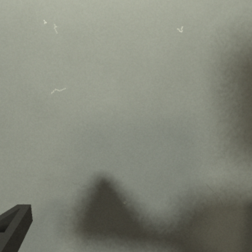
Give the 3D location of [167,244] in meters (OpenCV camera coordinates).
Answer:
(0.019, 0.053, 0.177)

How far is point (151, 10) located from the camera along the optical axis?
0.137 meters

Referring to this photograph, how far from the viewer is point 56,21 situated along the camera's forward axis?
0.467 ft

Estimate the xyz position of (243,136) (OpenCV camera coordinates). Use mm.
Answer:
(47, 4, 153)

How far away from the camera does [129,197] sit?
0.553 ft

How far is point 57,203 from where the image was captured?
0.568 ft

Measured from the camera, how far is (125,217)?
0.173 meters

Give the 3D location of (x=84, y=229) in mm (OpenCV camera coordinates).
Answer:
(-18, 46, 177)

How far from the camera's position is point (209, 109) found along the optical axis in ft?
0.491

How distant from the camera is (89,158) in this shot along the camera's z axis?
0.163 metres

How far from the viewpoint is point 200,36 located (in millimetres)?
139

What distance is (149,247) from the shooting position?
178mm
